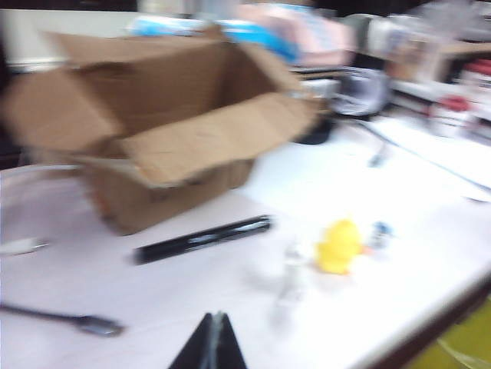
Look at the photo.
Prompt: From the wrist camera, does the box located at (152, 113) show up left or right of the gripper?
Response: left

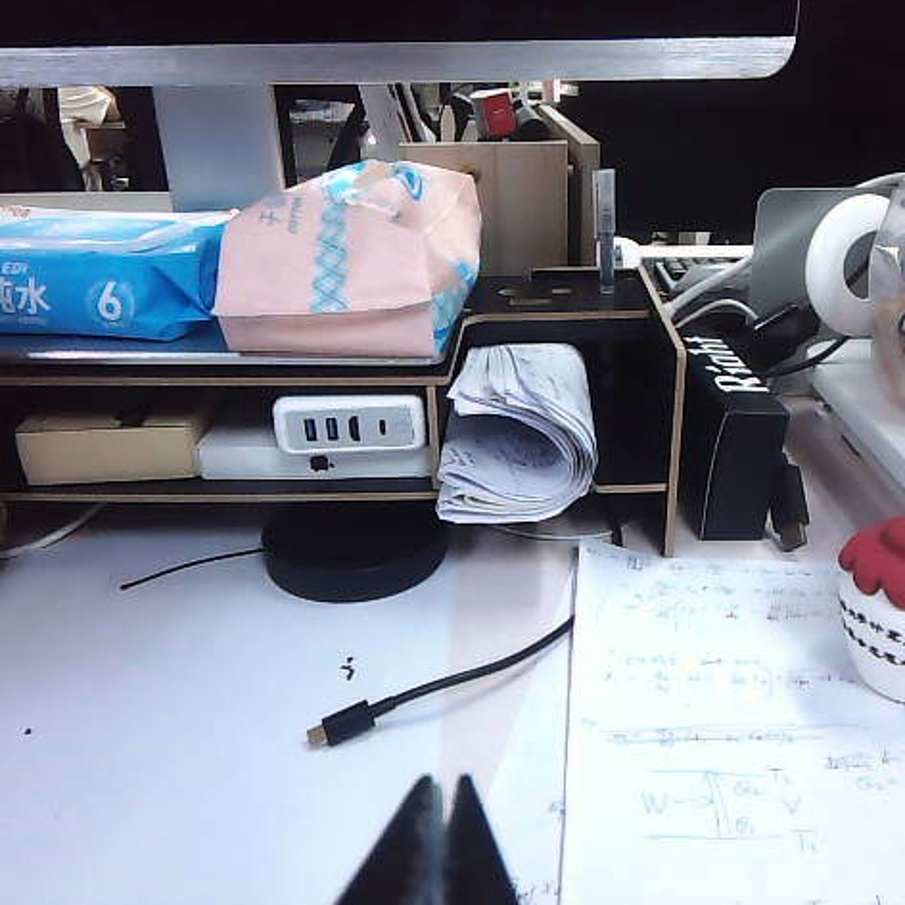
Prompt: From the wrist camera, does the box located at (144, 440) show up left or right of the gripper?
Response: left

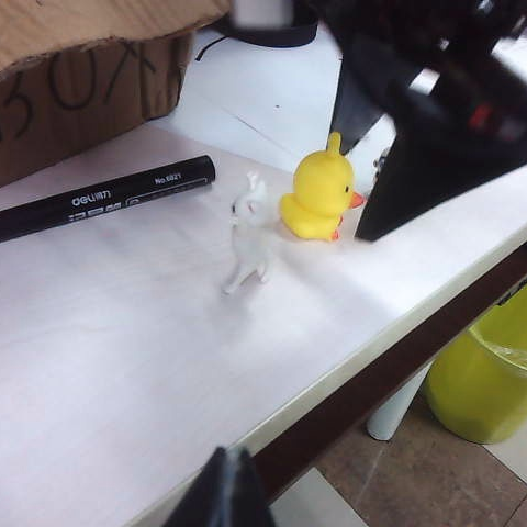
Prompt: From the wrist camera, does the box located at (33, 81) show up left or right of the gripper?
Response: left

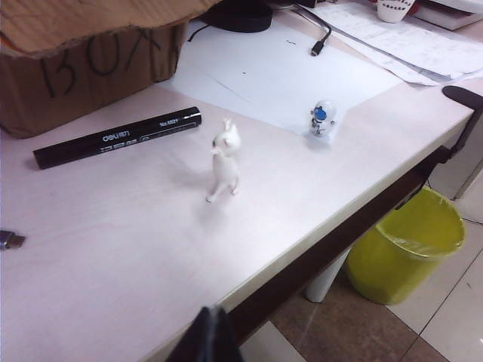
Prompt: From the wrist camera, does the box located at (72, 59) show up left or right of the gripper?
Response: left

